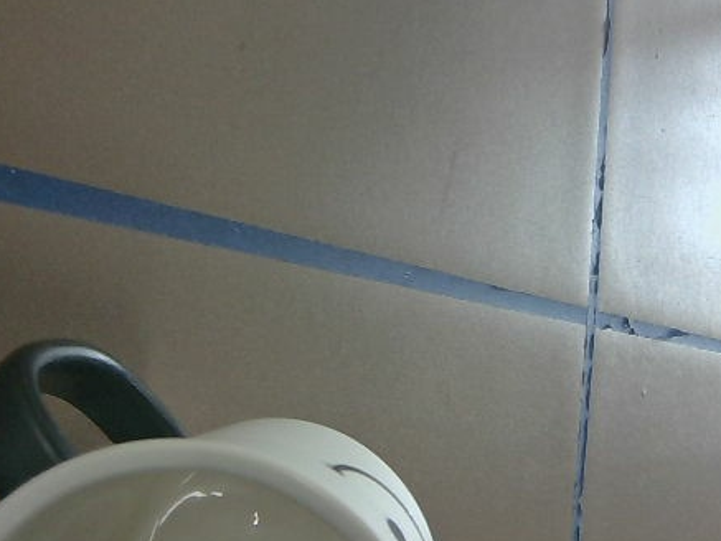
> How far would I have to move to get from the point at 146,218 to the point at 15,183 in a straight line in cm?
roughly 3.9 cm
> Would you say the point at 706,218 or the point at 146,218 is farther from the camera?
the point at 706,218
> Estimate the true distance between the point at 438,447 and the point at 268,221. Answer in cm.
roughly 13.4 cm
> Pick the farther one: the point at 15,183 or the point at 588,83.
the point at 588,83
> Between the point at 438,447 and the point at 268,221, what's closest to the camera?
the point at 268,221
